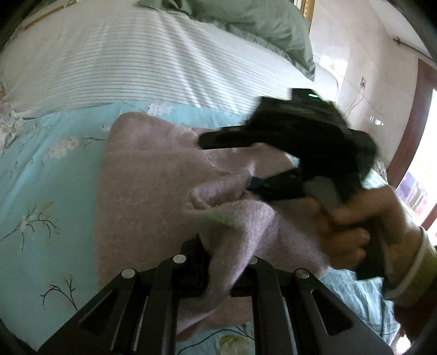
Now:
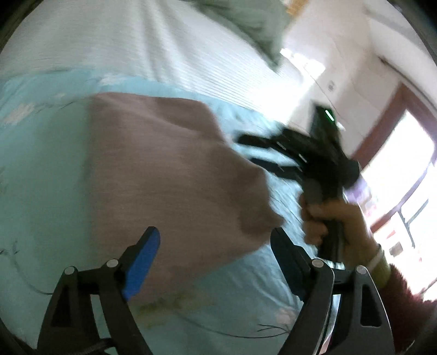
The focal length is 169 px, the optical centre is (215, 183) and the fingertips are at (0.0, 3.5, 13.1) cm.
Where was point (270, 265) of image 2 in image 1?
[346, 281]
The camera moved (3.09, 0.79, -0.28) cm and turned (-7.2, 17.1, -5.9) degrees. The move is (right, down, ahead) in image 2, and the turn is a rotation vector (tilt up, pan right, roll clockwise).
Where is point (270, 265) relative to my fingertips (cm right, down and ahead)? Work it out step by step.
Match in image 1: (346, 281)
Lens distortion: too large to triangulate
Depth by eye ≈ 19.5 cm
Right of the camera ≈ 7.3 cm
Down from the camera ≈ 10.8 cm
Offset = (right, down, depth) − fingertips = (7.3, 10.8, 19.5) − (0.0, 3.5, 13.1) = (7.3, 7.3, 6.4) cm
Between the fingers? no
